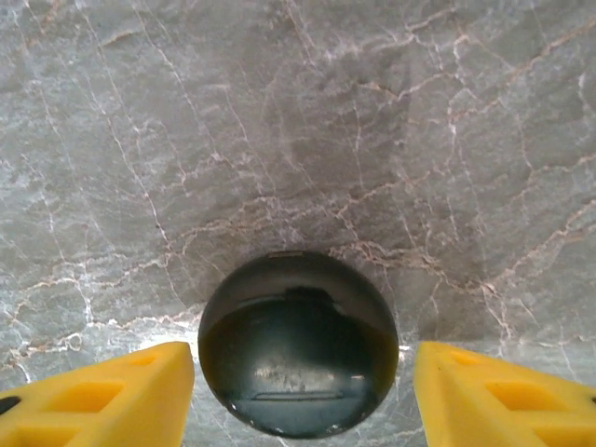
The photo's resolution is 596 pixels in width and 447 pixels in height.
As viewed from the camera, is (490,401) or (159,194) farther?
(159,194)

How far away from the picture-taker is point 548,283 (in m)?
0.092

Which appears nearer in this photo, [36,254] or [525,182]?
[525,182]

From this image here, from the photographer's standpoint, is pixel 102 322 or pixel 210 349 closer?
pixel 210 349

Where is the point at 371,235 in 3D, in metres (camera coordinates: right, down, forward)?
(0.018, 0.004, 0.093)

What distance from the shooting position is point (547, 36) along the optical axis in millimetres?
77

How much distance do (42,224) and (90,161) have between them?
0.026 m

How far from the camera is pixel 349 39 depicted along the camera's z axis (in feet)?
0.264

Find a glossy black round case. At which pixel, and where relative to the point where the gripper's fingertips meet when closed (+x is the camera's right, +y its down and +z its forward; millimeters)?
[298,345], offset (-1, -8, -15)

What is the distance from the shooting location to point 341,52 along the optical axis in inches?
3.21

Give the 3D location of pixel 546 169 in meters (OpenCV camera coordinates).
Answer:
(0.057, -0.012, 0.084)

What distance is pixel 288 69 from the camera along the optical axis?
84 millimetres

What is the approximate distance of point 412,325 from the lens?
0.099 metres

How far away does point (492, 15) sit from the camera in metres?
0.076

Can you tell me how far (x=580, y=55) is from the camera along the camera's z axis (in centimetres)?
7.7

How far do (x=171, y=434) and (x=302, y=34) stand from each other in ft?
0.307

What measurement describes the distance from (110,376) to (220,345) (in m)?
0.022
